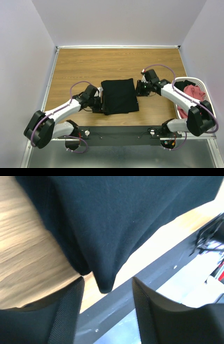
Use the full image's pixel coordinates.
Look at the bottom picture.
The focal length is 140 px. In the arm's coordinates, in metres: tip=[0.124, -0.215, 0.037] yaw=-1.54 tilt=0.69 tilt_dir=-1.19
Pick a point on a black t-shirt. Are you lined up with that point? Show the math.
Black t-shirt: pixel (116, 218)
Going straight down, the gripper lands at: (101, 271)
Offset right in the picture: about 0.027 m
Offset up in the picture: about 0.054 m
Picture right, in the arm's axes = (cos(yaw), sin(yaw)) = (cos(-1.54), sin(-1.54)) = (0.031, -1.000)
Picture up, in the arm's axes = (-sin(yaw), cos(yaw)) = (1.000, 0.031)
Move = offset right * picture right + offset up * picture up = 0.027 * (0.031, -1.000) + 0.054 * (1.000, 0.031) = (0.055, -0.025) m
Target = tip + move = (0.124, -0.215) + (0.055, -0.025) = (0.179, -0.240) m
Distance to move = sqrt(0.055^2 + (-0.025)^2) = 0.060 m
Lined up (within 0.02 m)? 0.060 >= 0.02, so no
